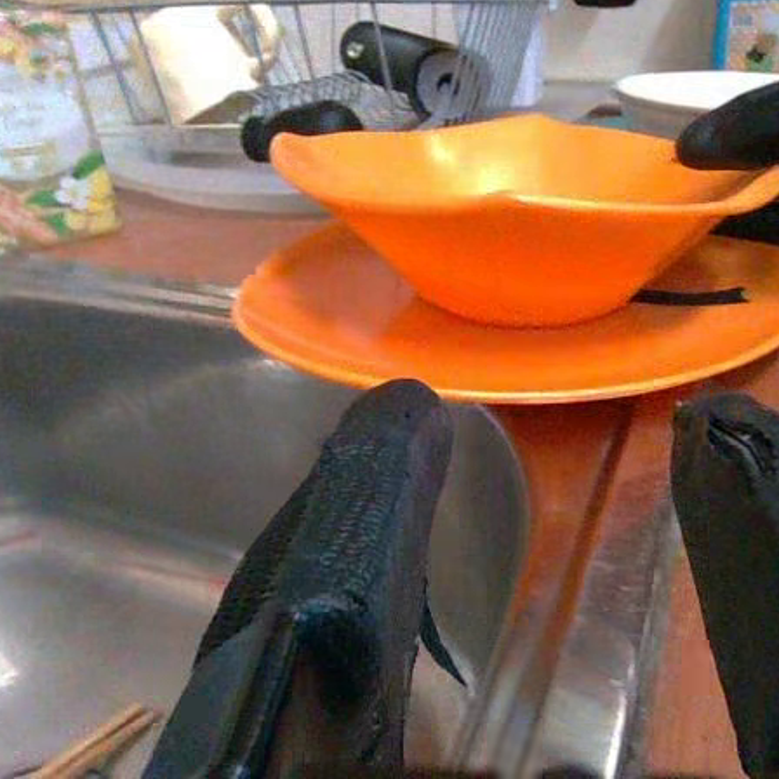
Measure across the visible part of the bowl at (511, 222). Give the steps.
Actual size ≈ 12.9 cm
Endpoints: (358, 234), (767, 202)
Apparent size = √((767 - 358)² + (234 - 202)²) = 410 px
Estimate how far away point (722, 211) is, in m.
0.20
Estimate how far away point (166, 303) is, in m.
0.31
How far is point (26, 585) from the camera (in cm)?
35.8
